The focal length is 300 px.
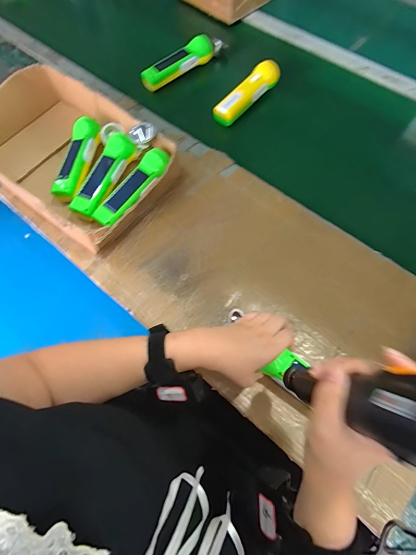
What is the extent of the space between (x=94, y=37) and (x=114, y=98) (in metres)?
0.624

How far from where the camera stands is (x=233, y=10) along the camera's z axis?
73.9 centimetres

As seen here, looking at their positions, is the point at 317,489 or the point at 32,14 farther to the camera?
the point at 32,14

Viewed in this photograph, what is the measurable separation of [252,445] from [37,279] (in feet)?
4.287

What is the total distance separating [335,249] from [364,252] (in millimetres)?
46

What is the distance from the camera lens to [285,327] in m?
0.399

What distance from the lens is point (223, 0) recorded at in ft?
2.384

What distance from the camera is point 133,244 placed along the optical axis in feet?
1.698

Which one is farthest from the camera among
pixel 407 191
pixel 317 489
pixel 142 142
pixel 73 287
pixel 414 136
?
pixel 73 287

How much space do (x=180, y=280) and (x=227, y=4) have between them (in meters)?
0.706

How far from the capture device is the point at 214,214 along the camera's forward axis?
0.537 meters

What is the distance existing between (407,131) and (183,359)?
846mm

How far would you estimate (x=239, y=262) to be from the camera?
501 millimetres

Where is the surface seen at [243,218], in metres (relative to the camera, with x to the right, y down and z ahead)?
(0.063, -0.104, 0.532)

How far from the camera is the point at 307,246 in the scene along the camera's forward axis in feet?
1.676

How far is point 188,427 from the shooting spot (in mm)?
503

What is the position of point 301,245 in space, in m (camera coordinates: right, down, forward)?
(0.158, -0.054, 0.512)

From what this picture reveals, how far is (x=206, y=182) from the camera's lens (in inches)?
22.20

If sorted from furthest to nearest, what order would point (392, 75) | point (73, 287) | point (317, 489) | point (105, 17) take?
point (73, 287) > point (105, 17) > point (392, 75) > point (317, 489)

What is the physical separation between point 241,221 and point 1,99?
1.693 feet

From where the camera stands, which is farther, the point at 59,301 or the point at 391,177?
the point at 59,301

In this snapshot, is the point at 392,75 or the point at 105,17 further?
the point at 105,17

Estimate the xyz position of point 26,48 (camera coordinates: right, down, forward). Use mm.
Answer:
(-444, -560, 738)
